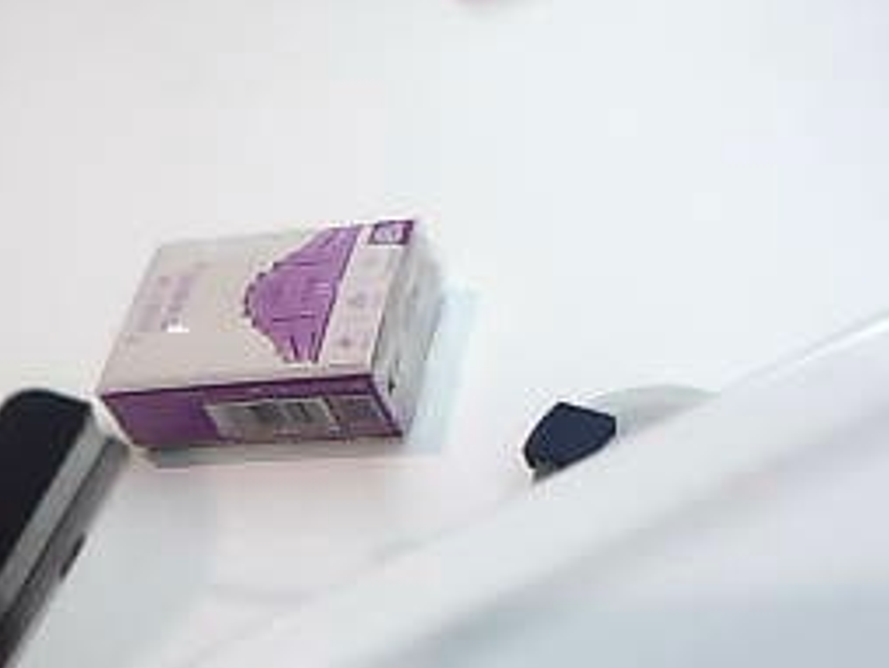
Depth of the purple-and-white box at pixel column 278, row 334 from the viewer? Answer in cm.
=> 38.6 cm
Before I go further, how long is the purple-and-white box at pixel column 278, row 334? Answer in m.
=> 0.080 m
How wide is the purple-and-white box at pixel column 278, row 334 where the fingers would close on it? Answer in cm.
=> 5.4 cm
